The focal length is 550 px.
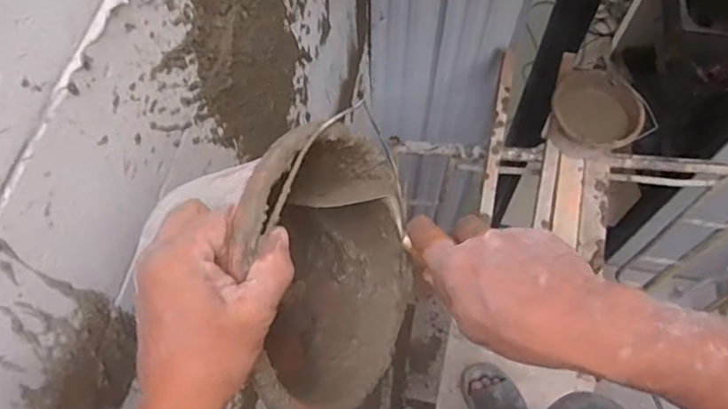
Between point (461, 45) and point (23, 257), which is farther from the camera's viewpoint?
point (461, 45)

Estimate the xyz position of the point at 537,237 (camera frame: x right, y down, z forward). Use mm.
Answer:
(123, 23, 393)

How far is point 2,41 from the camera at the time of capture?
36.3 cm

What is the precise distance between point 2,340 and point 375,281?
1.060ft

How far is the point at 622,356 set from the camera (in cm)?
32.5

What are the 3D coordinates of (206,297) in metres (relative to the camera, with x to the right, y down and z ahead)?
(-0.090, 0.053, 0.320)

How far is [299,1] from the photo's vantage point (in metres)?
1.034

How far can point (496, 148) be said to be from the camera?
1.681m

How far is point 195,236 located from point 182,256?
14 millimetres

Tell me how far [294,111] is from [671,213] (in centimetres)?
167.7

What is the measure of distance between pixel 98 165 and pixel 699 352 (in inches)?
18.55

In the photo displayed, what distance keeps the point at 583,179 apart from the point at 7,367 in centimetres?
154.5

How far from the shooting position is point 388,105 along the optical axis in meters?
2.282

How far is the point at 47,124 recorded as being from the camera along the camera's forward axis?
0.415 meters

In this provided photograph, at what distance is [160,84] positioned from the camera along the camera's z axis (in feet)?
1.880

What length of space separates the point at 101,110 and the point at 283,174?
202mm

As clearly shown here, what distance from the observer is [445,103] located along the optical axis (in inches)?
90.00

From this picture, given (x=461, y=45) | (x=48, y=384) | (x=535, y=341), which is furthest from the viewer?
(x=461, y=45)

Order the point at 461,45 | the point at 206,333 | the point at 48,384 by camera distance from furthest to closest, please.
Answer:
the point at 461,45
the point at 48,384
the point at 206,333

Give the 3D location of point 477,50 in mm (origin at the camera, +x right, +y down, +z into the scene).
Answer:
(417, -568, 2025)

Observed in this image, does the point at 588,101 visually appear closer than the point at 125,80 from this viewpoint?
No

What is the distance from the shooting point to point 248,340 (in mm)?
329

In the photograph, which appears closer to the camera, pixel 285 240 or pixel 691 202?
pixel 285 240
